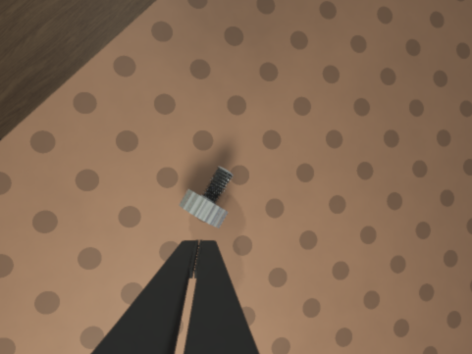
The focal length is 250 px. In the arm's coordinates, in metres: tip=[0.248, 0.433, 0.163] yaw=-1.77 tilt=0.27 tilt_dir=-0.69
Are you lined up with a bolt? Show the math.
Bolt: pixel (204, 206)
Spot straight below the gripper: (192, 213)
Gap right in the picture ≈ 0.010 m
Gap up in the picture ≈ 0.011 m
Picture right, in the arm's axes = (cos(yaw), sin(yaw)) = (cos(-1.77), sin(-1.77)) = (-0.198, -0.980)
Picture up, in the arm's axes = (-sin(yaw), cos(yaw)) = (0.980, -0.198)
Move = gap right · picture right + gap up · picture up = 0.010 · (-0.198, -0.980) + 0.011 · (0.980, -0.198) = (0.009, -0.012) m
Goal = tip + move = (0.248, 0.433) + (0.009, -0.012) = (0.257, 0.421) m
Length of the move = √(0.009² + (-0.012)²) = 0.015 m
Lined up (within 0.02 m)? 0.015 < 0.02, so yes
